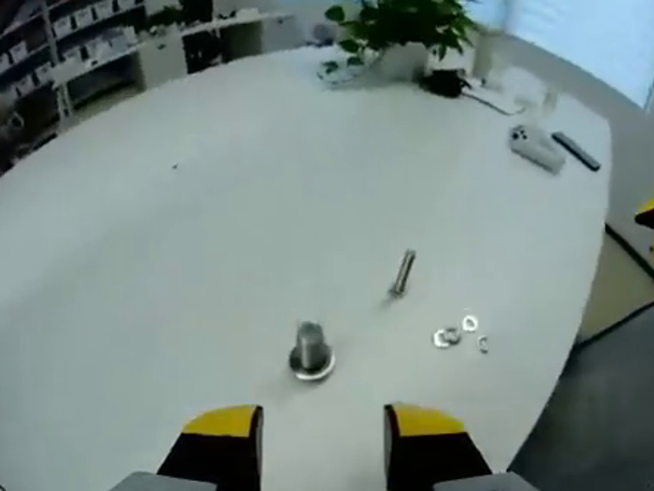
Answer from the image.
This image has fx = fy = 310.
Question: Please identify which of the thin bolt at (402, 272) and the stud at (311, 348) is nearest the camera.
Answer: The stud.

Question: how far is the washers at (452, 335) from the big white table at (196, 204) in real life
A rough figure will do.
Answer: 36 cm.

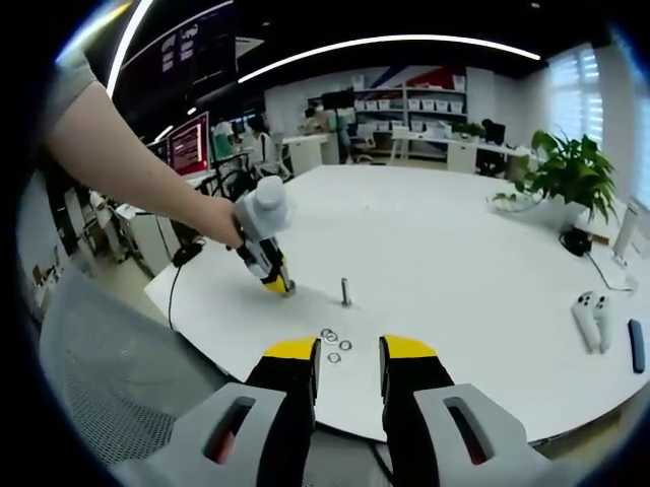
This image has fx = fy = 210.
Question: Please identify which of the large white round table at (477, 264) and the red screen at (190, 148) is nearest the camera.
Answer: The large white round table.

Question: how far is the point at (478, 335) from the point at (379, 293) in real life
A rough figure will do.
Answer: 19 cm.

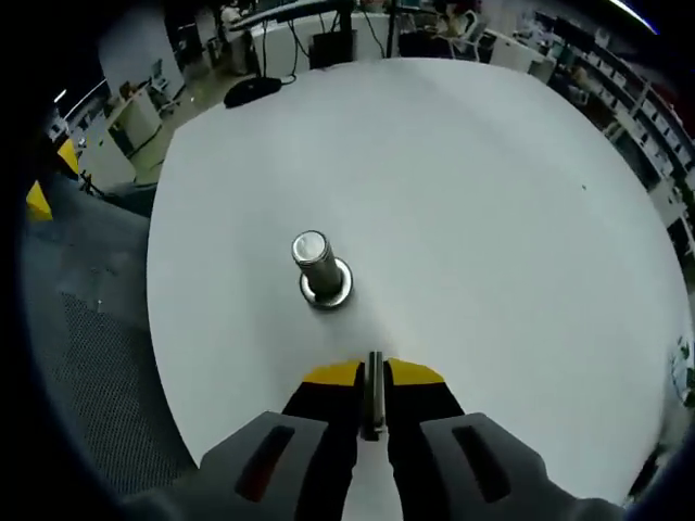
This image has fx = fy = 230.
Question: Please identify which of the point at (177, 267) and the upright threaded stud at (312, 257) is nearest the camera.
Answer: The upright threaded stud at (312, 257).

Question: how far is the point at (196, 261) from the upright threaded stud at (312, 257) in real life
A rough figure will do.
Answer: 15 cm.

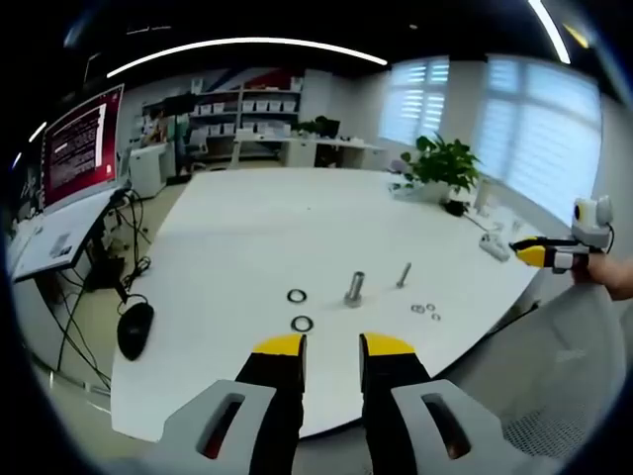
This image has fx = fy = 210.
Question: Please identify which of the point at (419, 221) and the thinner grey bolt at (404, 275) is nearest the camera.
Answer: The thinner grey bolt at (404, 275).

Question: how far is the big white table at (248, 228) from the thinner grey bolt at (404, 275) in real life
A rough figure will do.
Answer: 41 cm.

